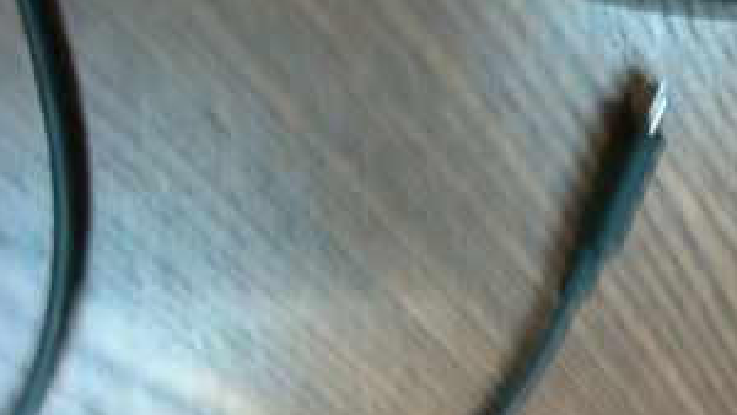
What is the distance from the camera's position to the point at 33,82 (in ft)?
0.445

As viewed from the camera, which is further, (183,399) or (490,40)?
(183,399)

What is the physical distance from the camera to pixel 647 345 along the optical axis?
0.157m

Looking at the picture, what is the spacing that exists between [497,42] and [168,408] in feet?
0.312

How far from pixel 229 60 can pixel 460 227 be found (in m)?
0.048

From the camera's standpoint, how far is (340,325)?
6.13 inches

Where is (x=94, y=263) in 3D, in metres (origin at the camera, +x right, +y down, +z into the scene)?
(-0.046, 0.010, 0.150)

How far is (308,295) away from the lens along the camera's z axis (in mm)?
152

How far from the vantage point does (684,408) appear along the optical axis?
16.5 cm

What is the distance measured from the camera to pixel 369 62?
0.436ft

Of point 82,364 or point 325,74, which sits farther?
point 82,364

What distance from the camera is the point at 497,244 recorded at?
0.483ft

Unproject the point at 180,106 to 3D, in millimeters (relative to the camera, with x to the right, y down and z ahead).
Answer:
(-29, -16, 137)

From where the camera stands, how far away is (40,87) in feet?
0.445

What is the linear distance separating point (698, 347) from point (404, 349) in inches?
2.43

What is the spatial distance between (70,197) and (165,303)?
2.4 centimetres

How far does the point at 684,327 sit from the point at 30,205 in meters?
0.122

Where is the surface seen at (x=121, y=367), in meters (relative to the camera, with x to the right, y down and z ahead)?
(-0.045, 0.030, 0.160)

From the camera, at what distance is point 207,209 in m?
0.145
